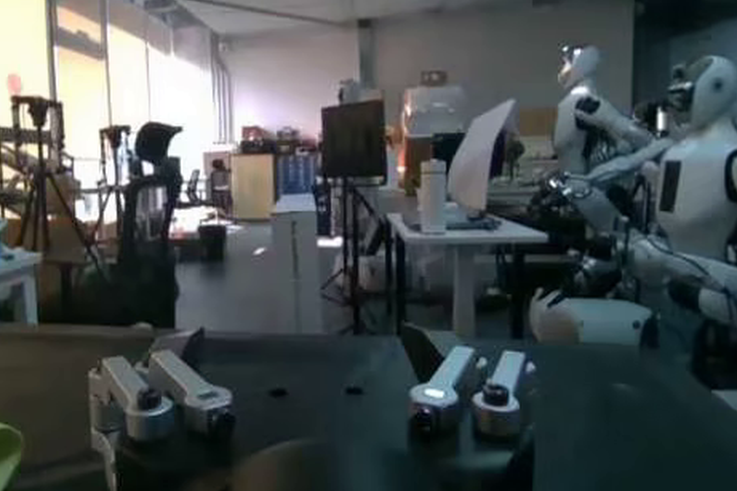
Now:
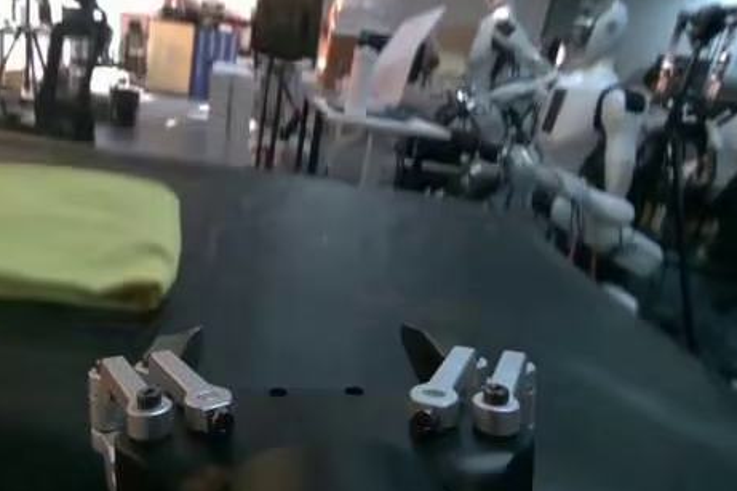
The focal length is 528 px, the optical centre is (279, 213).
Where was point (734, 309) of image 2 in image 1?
out of view
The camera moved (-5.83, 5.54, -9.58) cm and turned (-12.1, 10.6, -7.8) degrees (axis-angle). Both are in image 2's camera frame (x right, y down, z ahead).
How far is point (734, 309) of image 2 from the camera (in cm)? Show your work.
Same point in image 1: out of view, so can't triangulate
Depth by eye ≈ 242.6 cm
